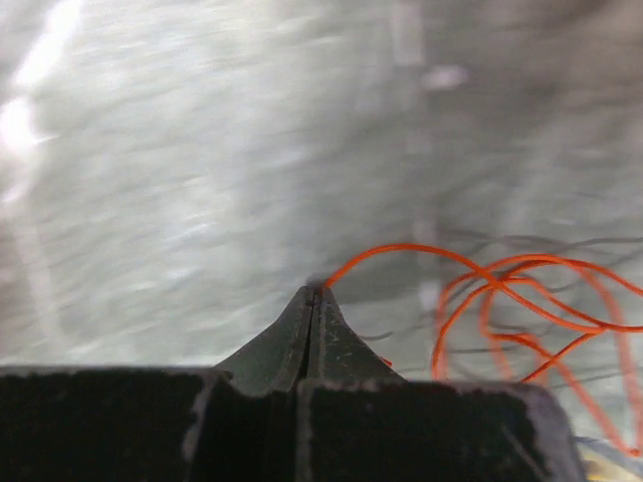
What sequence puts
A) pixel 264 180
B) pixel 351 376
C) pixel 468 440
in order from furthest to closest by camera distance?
pixel 264 180, pixel 351 376, pixel 468 440

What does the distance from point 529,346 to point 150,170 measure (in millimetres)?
147

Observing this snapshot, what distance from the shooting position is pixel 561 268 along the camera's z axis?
0.470 feet

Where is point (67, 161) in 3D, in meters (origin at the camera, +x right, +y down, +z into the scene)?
(-0.075, -0.024, 0.131)

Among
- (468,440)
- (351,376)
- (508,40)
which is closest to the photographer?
(468,440)

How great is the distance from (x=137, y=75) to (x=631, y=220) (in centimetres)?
15.4

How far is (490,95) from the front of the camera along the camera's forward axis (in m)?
0.117

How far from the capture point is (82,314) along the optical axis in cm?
16.0

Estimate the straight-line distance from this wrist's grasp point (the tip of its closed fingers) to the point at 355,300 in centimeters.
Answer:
1.4

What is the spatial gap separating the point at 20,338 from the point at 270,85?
0.452ft

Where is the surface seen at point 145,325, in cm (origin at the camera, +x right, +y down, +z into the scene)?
(-6.5, 3.1, 16.2)

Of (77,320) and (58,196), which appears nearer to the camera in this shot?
(58,196)

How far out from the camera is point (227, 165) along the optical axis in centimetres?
13.0

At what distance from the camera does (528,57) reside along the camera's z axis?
0.367 ft

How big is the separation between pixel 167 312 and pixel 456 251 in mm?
104

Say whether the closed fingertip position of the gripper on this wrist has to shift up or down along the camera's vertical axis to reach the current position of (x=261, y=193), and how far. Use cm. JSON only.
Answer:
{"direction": "up", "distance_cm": 3.3}

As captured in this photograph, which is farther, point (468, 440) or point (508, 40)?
point (508, 40)

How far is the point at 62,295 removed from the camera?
0.513ft

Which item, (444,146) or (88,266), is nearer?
(444,146)

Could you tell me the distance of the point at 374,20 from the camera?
109mm

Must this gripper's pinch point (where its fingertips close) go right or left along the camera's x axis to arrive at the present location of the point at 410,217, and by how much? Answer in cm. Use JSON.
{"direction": "right", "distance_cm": 3.0}

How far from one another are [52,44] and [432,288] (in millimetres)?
133

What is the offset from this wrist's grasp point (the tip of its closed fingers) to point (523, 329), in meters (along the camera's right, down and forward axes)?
(0.076, 0.014, 0.008)

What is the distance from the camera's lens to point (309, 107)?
4.74 inches

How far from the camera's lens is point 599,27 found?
108mm

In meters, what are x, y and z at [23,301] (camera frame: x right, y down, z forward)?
(-0.107, 0.022, 0.158)

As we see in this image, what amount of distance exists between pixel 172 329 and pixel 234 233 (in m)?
0.050
